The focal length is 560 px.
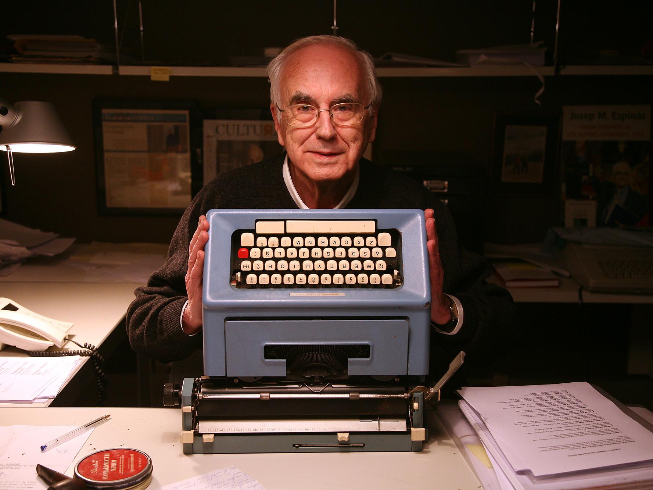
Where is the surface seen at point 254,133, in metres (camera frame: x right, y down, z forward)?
(-0.31, -0.48, 2.39)

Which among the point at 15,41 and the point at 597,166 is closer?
the point at 15,41

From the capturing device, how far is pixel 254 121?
2373mm

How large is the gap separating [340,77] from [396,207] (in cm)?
38

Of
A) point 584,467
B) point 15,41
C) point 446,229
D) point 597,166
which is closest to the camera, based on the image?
point 584,467

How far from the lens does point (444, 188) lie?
78.2 inches

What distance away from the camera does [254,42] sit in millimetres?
2319

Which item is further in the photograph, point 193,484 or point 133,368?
point 133,368

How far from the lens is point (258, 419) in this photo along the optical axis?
0.94m

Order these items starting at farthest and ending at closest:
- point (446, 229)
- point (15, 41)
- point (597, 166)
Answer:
1. point (597, 166)
2. point (15, 41)
3. point (446, 229)

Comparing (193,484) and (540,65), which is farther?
(540,65)

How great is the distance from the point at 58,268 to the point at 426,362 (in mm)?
1652

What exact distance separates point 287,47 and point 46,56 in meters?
1.10

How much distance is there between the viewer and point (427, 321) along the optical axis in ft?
3.09

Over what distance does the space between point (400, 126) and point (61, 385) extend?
172cm

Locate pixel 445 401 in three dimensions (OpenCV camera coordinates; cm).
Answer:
(24, 32, 113)

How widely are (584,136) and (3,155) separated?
2495 millimetres

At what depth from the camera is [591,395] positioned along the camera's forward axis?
1061mm

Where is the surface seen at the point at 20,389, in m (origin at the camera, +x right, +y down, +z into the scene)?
(-0.64, 0.30, 1.15)

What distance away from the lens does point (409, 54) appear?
2.35 m

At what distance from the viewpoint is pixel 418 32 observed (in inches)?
91.5

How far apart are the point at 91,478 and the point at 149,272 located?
128 centimetres

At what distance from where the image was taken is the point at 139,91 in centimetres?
238
